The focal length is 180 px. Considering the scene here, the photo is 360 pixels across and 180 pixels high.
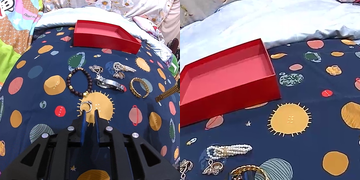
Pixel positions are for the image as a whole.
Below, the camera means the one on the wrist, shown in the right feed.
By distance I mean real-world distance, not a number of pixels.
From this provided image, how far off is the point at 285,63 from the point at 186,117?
0.261 metres

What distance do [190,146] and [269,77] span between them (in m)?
0.181

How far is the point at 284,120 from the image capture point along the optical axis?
0.940ft

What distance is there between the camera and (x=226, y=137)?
286 mm

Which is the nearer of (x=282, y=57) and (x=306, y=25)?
(x=282, y=57)

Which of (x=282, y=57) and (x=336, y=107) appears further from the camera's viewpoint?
(x=282, y=57)

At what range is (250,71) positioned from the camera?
1.490ft

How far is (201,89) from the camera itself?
1.467 ft

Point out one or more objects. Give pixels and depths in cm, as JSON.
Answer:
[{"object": "light blue pillow", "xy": [281, 19], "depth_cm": 71.3}]

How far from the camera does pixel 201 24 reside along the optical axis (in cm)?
108.0

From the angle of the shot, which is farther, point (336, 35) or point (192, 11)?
point (192, 11)

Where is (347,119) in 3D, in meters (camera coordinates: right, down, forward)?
(0.119, 0.039, 0.259)

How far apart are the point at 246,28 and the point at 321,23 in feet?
0.973

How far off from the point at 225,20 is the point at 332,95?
0.880 meters

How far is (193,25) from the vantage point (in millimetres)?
1105

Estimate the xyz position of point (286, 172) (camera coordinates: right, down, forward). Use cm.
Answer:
(2.2, 10.0, 21.1)

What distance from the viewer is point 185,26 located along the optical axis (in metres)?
1.156

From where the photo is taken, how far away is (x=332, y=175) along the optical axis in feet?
0.631
